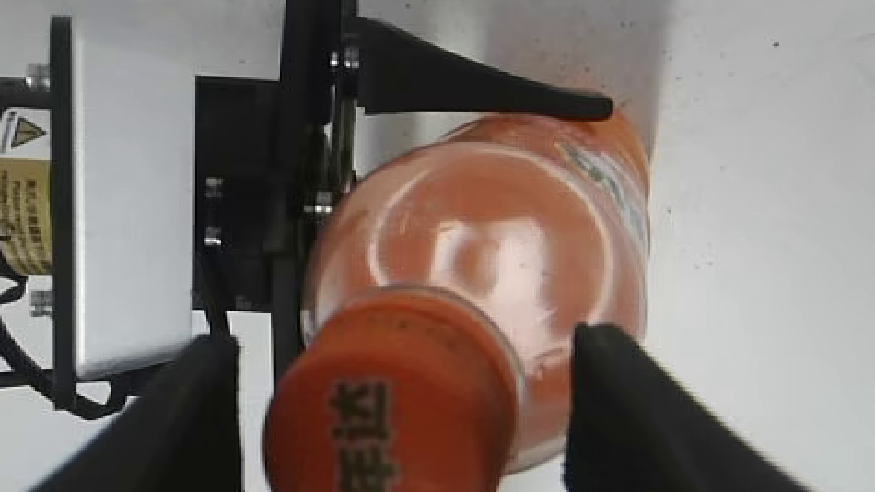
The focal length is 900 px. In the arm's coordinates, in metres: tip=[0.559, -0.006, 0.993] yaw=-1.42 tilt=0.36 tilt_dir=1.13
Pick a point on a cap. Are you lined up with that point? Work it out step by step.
Cap: pixel (402, 432)
Spot straight below the gripper: (406, 395)
Gap right in the picture ≈ 0.005 m
Gap up in the picture ≈ 0.004 m
Picture right, in the arm's axes = (cos(yaw), sin(yaw)) = (cos(-1.42), sin(-1.42)) = (0.150, -0.989)
Picture up, in the arm's axes = (-sin(yaw), cos(yaw)) = (0.989, 0.150)
Move = gap right × picture right + gap up × picture up = 0.005 × (0.150, -0.989) + 0.004 × (0.989, 0.150) = (0.005, -0.004) m
New position = tip + move = (0.559, -0.006) + (0.005, -0.004) = (0.564, -0.010) m
Length of the move = √(0.005² + (-0.004)²) = 0.006 m
Lined up (within 0.02 m)? 0.006 < 0.02, so yes
